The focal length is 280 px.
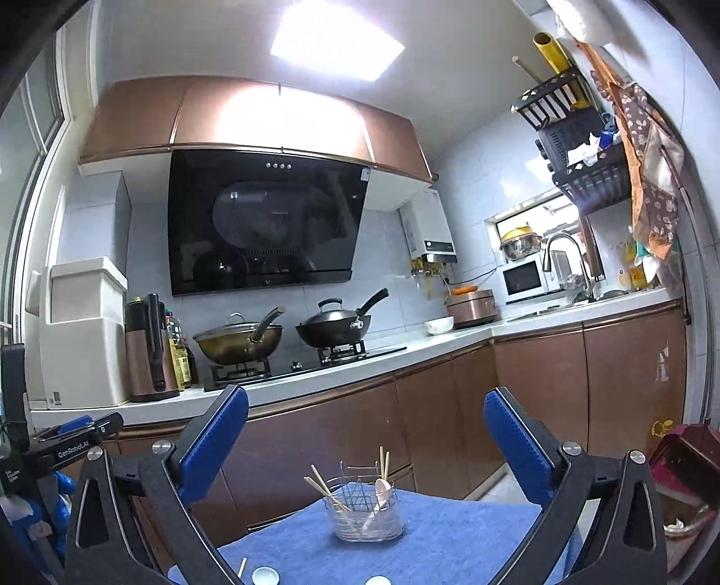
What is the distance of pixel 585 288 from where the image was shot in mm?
1137

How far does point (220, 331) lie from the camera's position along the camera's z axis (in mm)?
772

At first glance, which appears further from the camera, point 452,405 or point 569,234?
point 569,234

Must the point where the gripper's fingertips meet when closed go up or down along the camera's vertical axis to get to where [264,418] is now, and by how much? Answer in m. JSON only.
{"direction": "down", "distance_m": 0.246}

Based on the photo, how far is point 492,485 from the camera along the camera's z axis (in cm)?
105.5

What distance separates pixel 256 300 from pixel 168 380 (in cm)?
70.0

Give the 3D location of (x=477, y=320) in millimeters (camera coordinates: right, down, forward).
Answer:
(667, 84, 1578)

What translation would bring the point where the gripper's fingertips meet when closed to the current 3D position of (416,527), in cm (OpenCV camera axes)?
(10.3, 42.5, 30.6)

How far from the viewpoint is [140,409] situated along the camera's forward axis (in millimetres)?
450

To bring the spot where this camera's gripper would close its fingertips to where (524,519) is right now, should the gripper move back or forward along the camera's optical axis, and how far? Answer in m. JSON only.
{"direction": "forward", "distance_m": 0.217}

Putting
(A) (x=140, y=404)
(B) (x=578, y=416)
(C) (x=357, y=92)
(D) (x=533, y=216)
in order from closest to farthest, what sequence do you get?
(A) (x=140, y=404) < (B) (x=578, y=416) < (C) (x=357, y=92) < (D) (x=533, y=216)

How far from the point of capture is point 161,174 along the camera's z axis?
0.812m

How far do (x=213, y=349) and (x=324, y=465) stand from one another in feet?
1.655

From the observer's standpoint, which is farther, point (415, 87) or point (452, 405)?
point (415, 87)

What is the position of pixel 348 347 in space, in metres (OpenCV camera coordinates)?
(-0.076, 0.170, 1.129)

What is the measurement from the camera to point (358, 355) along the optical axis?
109.3cm

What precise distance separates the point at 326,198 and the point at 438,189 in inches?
49.48

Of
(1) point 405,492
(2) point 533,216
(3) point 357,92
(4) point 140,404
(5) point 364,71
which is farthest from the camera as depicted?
(2) point 533,216

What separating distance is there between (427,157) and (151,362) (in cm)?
227.4

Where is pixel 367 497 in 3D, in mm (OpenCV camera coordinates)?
(2, 357, 428)

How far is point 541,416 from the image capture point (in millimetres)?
980

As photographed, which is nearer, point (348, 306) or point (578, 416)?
point (578, 416)

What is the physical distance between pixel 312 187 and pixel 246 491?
3.675ft

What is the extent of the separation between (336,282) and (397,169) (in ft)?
2.206

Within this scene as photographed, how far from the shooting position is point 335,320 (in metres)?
1.028

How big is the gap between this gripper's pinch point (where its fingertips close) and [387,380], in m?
0.746

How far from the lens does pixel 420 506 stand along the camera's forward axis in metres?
0.511
